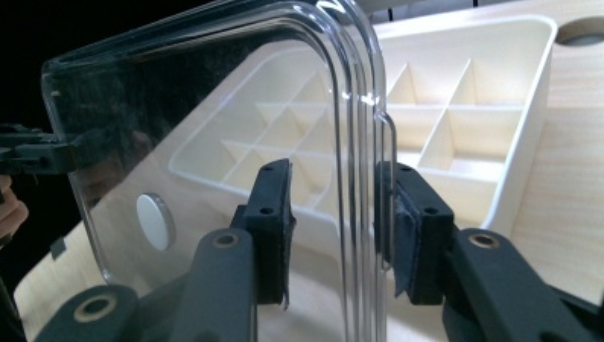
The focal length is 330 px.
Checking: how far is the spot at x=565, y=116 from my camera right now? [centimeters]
25.3 cm

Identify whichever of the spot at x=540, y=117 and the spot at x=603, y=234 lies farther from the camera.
the spot at x=540, y=117

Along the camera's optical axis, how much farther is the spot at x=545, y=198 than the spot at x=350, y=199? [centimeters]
12.8 cm

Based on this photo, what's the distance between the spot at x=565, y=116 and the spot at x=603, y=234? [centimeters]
10.7 cm

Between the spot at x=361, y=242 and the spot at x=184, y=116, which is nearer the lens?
the spot at x=361, y=242

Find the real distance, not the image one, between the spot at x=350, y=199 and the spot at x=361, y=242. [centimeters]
1.2 cm

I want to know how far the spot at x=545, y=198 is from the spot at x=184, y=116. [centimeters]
23.8 cm

